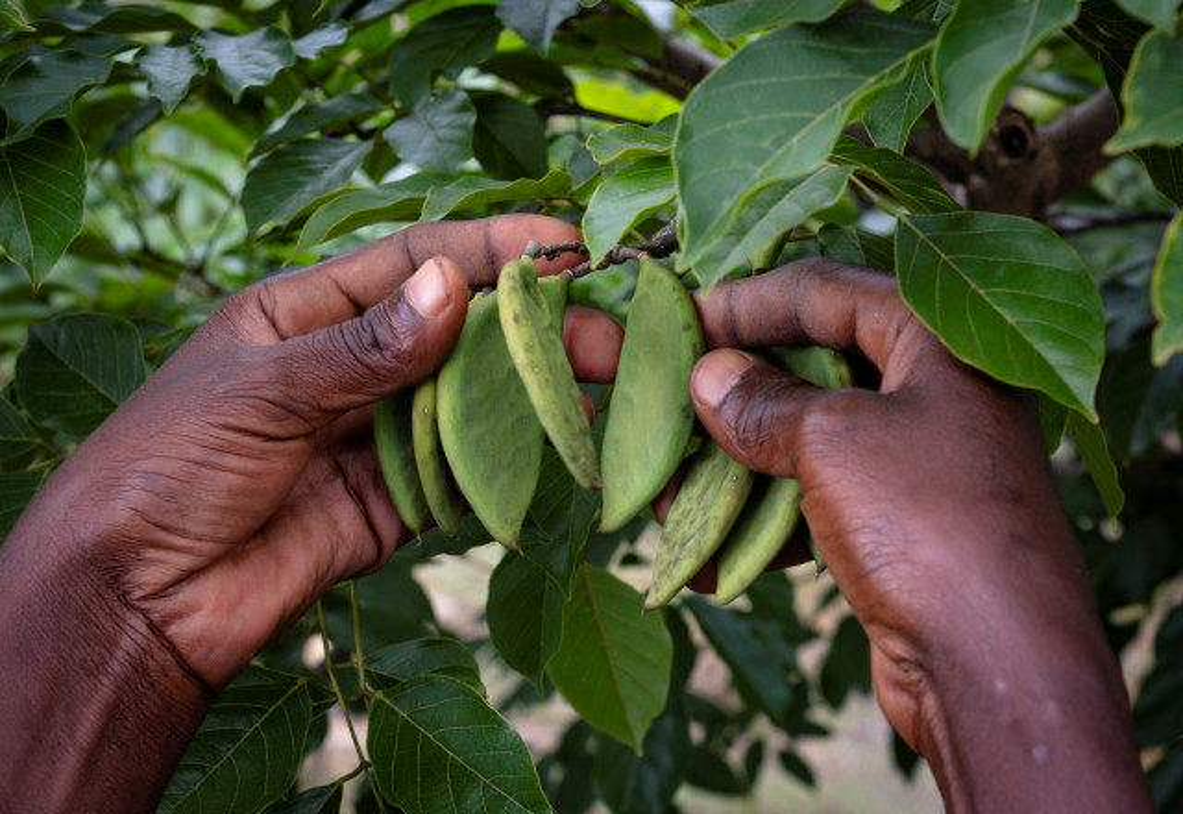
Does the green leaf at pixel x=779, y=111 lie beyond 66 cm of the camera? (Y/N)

N.

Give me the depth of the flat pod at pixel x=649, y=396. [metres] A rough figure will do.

Approximately 0.47 m.

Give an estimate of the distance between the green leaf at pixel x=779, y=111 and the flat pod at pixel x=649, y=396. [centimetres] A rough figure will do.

Approximately 10 cm.

